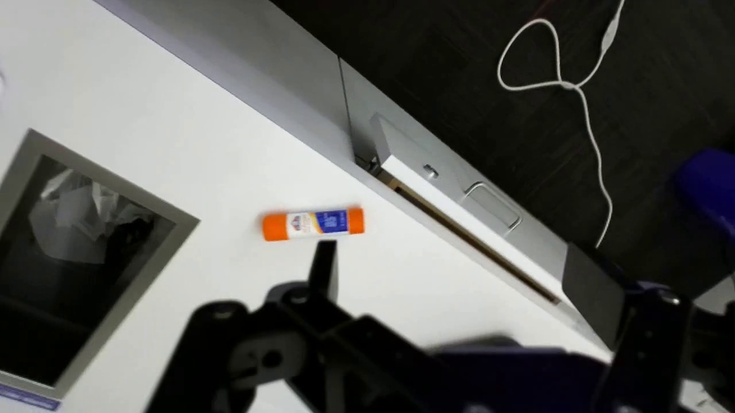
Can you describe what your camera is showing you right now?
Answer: I'm looking down at a white tabletop with a glue stick lying on it and a grey-framed dark opening or panel to the left. A drawer with a metal handle is pulled partly open along the table's edge, and a white cable lies on the dark floor beyond it. Black gripper parts fill the bottom of the view.
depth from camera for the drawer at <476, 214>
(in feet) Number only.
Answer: 1.9
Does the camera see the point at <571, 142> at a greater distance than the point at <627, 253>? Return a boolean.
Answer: false
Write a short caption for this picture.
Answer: A glue stick rests on a white desk beside a partly open drawer, seen from a robot's gripper.
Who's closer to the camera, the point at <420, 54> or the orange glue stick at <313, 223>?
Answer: orange glue stick at <313, 223>
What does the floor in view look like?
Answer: The floor is very dark, almost black.
